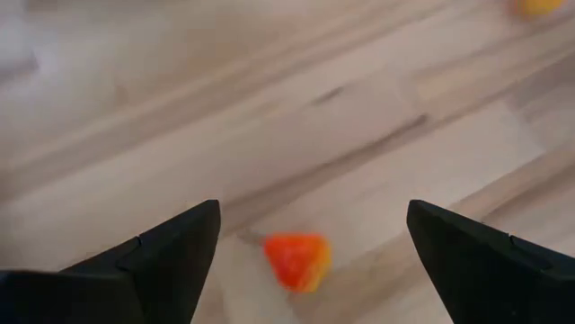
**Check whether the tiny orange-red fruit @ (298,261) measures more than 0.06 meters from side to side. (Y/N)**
N

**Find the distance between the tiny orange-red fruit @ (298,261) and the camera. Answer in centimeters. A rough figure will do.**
14

